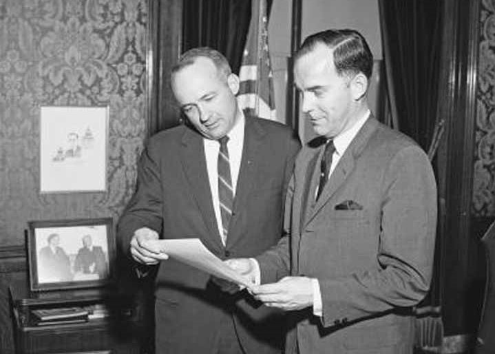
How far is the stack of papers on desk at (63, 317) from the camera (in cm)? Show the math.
Opposite edges: (31, 317), (89, 314)
Physical span ≈ 29.1 cm
Apparent span = sqrt((89 - 31)^2 + (317 - 314)^2) = 58 px
Focal length ≈ 680 px
Depth = focal length * physical span / apparent span = 680 * 29.1 / 58 = 341.2 cm
